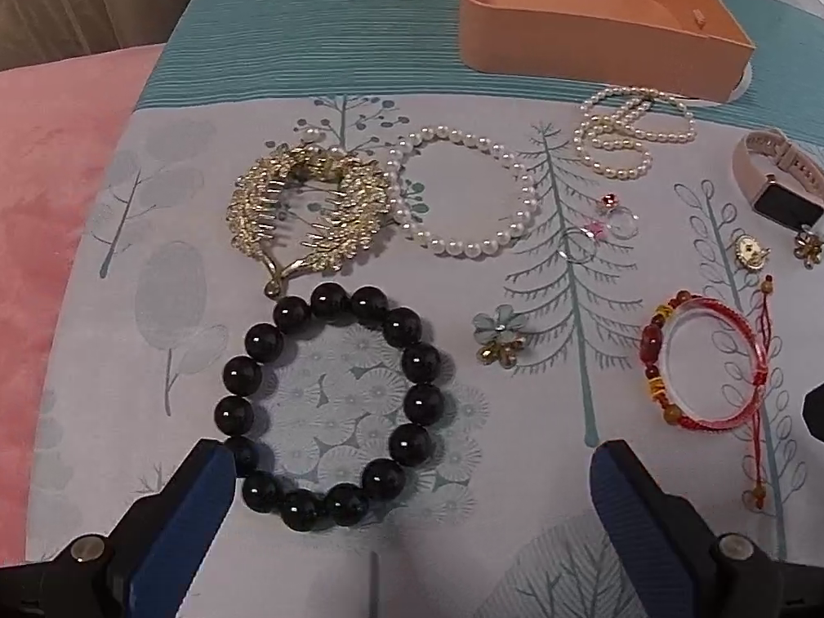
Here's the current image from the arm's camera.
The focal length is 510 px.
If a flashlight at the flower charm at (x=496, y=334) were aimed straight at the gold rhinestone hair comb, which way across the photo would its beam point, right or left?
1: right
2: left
2
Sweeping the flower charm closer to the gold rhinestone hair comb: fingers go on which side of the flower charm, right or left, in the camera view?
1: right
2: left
1
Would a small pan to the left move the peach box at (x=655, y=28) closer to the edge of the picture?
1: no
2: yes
2
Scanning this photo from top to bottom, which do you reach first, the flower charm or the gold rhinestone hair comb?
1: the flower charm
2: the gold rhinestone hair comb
2
